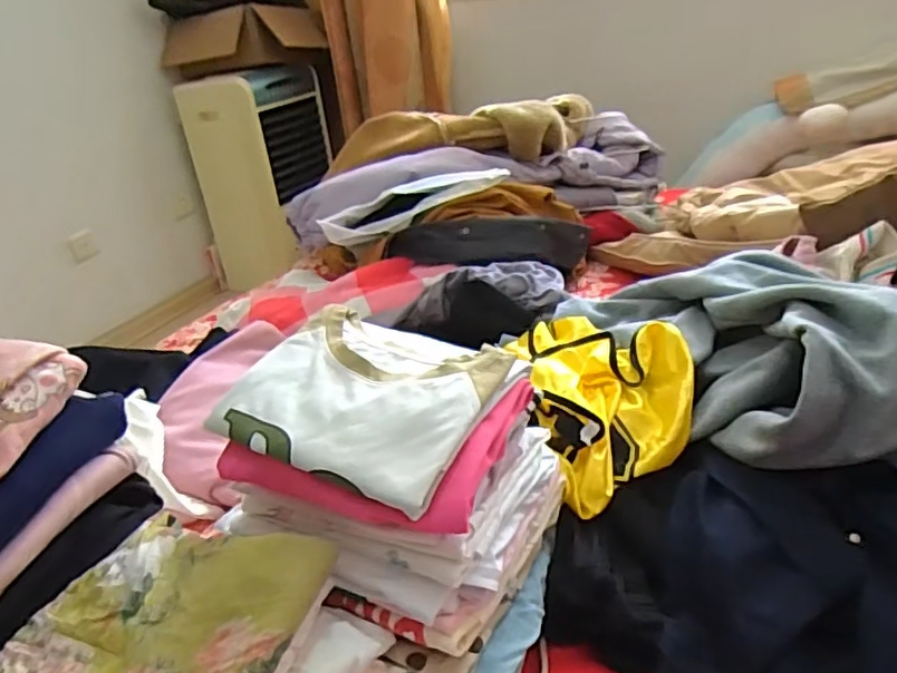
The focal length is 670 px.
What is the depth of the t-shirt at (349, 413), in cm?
56.5
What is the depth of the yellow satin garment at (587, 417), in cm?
77.6
